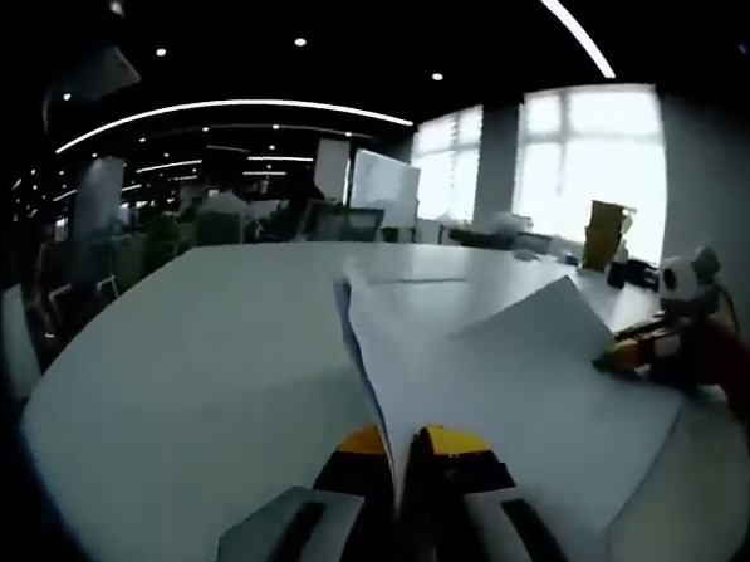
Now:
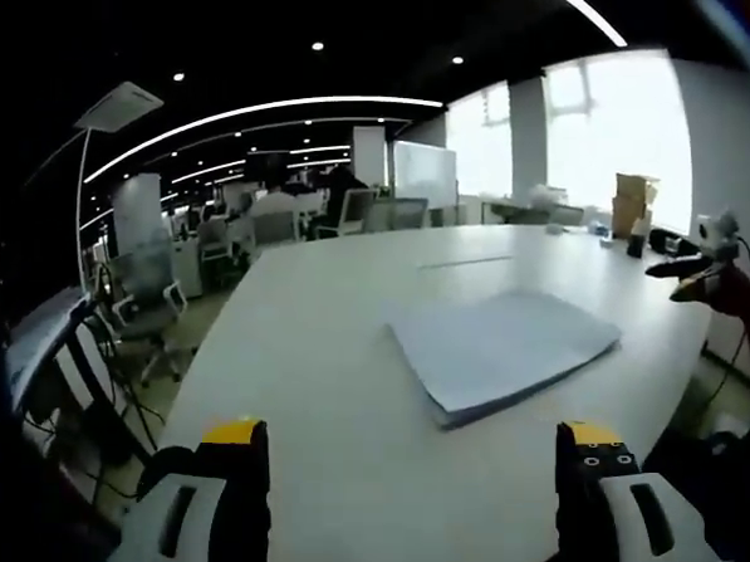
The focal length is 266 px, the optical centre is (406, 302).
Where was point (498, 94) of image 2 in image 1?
[470, 119]
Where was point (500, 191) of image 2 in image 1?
[461, 216]
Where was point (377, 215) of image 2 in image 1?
[328, 228]
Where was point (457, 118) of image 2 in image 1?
[425, 140]
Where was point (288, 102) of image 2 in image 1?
[259, 101]
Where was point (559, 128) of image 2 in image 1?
[531, 156]
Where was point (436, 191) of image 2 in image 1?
[394, 210]
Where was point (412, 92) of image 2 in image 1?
[384, 107]
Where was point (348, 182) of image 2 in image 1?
[302, 190]
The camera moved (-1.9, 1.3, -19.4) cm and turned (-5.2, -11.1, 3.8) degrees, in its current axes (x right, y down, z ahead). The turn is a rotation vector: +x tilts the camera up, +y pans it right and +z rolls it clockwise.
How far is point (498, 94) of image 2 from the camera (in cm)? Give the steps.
In image 1: (470, 119)
Lens distortion: too large to triangulate
Depth by eye ≈ 285.6 cm
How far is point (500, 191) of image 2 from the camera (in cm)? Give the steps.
In image 1: (461, 216)
Lens distortion: too large to triangulate
Depth by eye ≈ 343.9 cm
